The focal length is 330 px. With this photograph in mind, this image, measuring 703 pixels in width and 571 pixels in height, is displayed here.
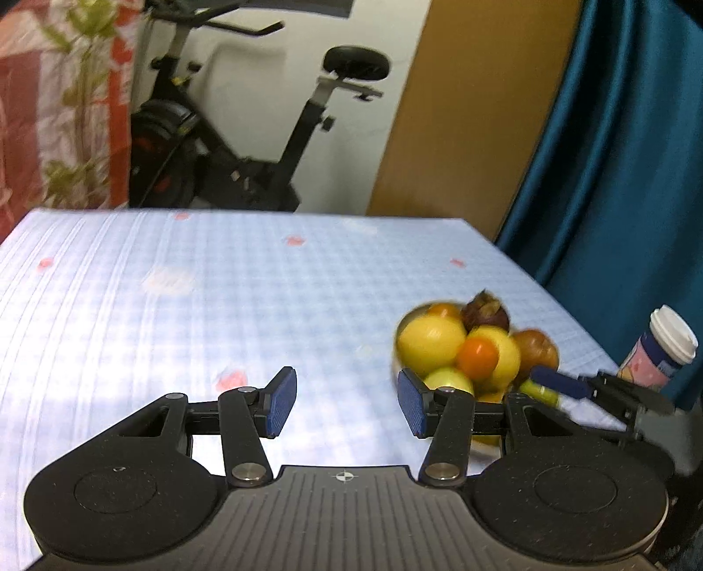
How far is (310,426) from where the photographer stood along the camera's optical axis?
0.232 metres

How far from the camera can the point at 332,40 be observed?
94.5 centimetres

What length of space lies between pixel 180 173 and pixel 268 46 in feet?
1.974

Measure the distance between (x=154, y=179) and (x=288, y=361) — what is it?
3.675 ft

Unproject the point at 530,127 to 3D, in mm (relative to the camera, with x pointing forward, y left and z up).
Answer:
(550, -382, 356)

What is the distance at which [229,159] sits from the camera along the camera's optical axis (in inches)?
31.89

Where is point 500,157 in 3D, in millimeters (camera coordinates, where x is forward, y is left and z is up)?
(602, -322, 295)

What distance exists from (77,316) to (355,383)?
0.278 m

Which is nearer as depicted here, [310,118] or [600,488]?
[600,488]

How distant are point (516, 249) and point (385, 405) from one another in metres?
0.615

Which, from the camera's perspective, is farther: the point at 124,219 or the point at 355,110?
the point at 355,110

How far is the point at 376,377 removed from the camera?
28.7 cm

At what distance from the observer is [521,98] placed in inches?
20.32

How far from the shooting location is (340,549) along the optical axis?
4.1 cm

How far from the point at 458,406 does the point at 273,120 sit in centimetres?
133.8

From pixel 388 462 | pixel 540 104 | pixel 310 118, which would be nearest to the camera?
pixel 388 462

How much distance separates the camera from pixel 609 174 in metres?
0.419

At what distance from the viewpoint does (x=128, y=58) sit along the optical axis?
0.651 m

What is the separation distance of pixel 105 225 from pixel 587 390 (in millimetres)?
583

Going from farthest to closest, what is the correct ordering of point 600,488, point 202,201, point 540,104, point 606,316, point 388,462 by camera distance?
point 202,201 → point 540,104 → point 606,316 → point 388,462 → point 600,488

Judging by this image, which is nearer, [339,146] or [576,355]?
[576,355]

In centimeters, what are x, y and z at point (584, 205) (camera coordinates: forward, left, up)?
(51.8, -47.1, 18.2)

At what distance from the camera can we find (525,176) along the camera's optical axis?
619mm
